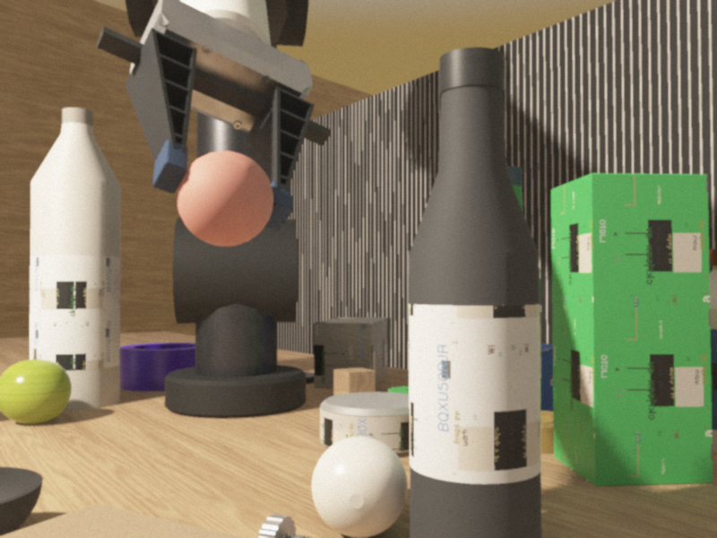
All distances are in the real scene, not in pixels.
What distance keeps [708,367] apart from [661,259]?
0.073 metres

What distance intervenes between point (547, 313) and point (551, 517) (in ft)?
1.915

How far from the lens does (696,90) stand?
74.7 cm

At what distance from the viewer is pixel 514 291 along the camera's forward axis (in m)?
0.285

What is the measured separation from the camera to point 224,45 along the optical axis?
0.347m

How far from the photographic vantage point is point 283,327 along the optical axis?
1511mm

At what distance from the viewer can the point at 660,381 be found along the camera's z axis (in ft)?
1.351

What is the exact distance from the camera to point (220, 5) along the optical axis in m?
0.365

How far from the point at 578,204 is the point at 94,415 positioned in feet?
1.581

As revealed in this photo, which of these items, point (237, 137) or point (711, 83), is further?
point (711, 83)

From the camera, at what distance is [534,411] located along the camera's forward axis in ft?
0.958

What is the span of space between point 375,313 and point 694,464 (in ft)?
2.750

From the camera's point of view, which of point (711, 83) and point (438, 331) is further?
point (711, 83)

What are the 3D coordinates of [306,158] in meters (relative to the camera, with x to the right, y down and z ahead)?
(-0.111, -0.239, 1.436)

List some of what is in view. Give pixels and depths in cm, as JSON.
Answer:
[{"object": "can", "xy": [367, 419], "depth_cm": 47.4}, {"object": "box", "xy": [632, 328], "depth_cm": 41.1}, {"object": "block", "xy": [353, 380], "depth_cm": 69.8}, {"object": "bottle", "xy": [77, 264], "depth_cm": 66.6}]

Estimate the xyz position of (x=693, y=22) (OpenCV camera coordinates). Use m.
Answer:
(0.378, -0.278, 0.751)

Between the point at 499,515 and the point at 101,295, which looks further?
the point at 101,295

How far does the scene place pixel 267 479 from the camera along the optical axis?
42.5 cm
